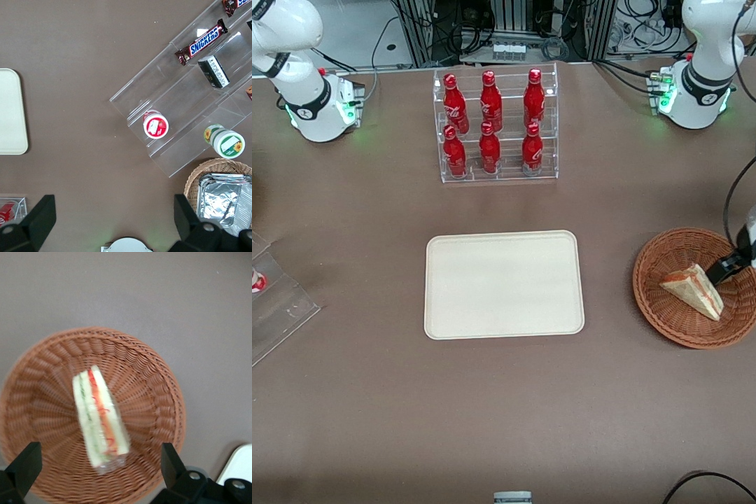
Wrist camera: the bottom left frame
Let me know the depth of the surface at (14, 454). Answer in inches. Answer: The depth is 12.3 in.
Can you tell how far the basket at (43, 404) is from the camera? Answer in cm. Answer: The camera is 34.5 cm from the basket at (43, 404).
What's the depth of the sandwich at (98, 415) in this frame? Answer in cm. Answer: Roughly 26.3 cm from the viewpoint.
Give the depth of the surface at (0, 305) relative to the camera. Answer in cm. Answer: 34.1 cm, roughly.
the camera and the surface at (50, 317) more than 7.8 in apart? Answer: Yep
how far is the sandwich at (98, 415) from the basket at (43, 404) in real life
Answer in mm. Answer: Just about 134 mm.
